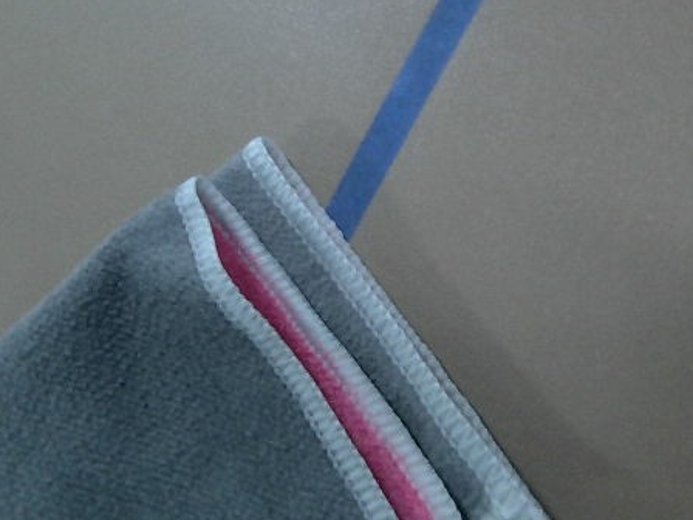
Distance of pixel <407, 376> from the lens, in cm?
16.2 cm.
which one is more distant pixel <372, 489> or pixel <186, 14>
Pixel <186, 14>.
Guess how far pixel <444, 260> is from the lens. Measure in cm.
17.2 cm.
